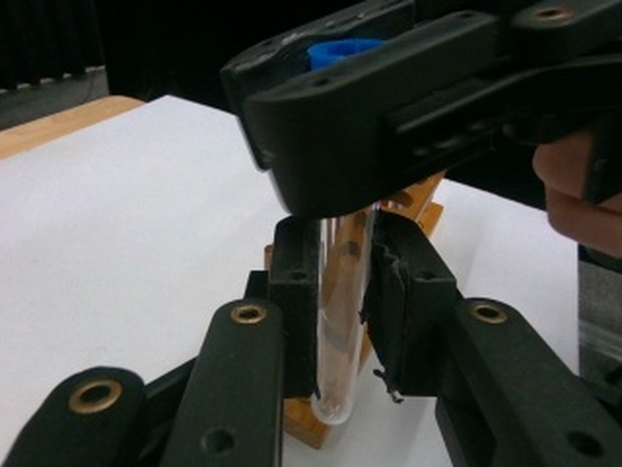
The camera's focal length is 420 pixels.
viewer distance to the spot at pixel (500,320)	0.069 m
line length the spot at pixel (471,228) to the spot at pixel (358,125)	0.337 m
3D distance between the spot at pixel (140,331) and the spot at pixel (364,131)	0.227 m
